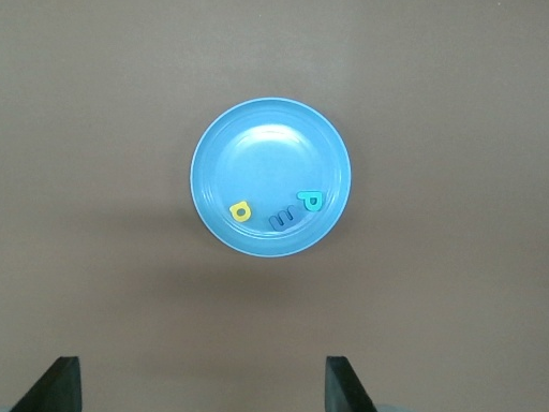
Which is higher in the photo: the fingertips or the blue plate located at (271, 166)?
The blue plate located at (271, 166).
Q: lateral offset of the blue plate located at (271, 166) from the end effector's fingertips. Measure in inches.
Right: 2.4 in.
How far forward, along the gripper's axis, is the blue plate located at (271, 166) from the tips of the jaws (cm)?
37.3 cm.
